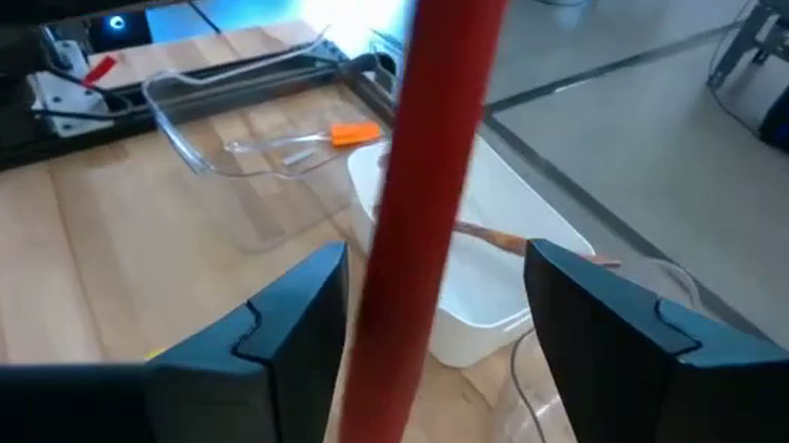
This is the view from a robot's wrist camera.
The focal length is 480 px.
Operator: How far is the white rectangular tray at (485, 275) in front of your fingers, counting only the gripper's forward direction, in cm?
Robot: 28.4 centimeters
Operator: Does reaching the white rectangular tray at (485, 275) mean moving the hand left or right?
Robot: right
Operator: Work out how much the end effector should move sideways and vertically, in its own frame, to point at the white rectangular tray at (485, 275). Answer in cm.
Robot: right: 6.7 centimeters, down: 17.7 centimeters
